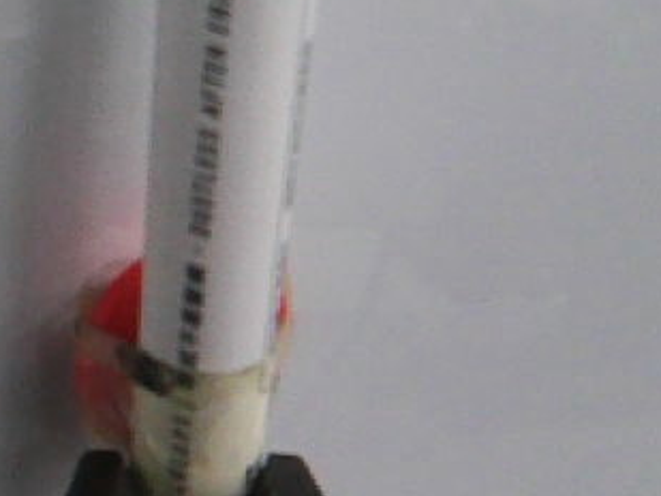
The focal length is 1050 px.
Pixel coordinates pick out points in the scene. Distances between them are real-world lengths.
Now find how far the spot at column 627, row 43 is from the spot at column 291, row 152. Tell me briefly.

Just about 9.2 cm.

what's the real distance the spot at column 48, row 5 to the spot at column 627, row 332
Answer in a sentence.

My estimate is 13.5 cm.

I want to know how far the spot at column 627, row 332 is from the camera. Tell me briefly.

20.7 cm or so.

